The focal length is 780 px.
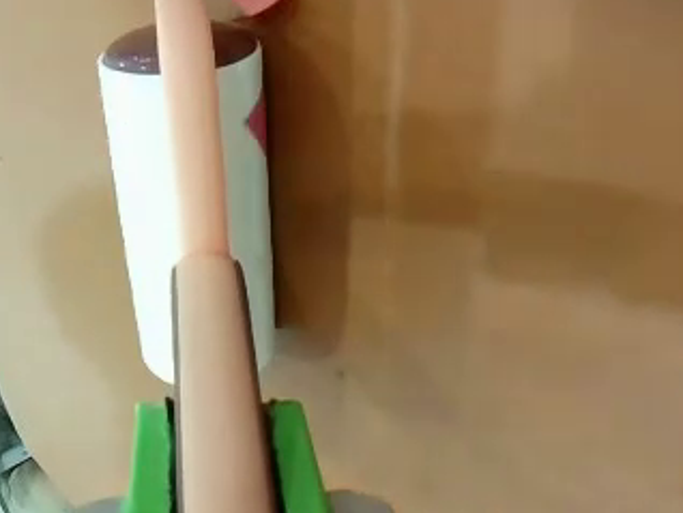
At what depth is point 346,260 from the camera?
0.214m

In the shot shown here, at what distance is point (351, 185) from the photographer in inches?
7.95

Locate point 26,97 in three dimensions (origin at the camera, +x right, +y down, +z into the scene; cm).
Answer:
(-15.0, -7.8, 35.0)

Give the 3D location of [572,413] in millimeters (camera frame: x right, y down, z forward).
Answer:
(53, 35, 170)

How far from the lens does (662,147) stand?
0.439ft

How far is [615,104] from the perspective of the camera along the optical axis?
13.8cm

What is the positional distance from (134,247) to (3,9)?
0.209 meters

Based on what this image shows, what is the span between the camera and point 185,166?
0.540ft

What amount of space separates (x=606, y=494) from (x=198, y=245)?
0.110 m

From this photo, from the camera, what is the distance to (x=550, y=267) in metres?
0.162

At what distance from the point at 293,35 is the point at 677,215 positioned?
0.355ft

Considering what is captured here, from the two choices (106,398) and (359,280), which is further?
(106,398)

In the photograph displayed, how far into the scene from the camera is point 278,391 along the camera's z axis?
10.47 inches

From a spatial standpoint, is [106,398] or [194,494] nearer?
[194,494]

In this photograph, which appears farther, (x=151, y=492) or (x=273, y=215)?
(x=273, y=215)

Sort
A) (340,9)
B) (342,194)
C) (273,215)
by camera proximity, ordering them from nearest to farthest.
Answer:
(340,9), (342,194), (273,215)

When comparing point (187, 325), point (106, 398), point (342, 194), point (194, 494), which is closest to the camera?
point (194, 494)

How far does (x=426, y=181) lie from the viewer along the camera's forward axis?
0.182 metres

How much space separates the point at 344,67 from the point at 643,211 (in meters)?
0.082

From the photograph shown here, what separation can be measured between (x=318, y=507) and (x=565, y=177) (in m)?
0.080

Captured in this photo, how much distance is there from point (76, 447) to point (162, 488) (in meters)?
0.407

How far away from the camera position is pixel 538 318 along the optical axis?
0.558ft

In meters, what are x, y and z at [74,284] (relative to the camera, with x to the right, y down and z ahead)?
(-0.138, 0.014, 0.388)
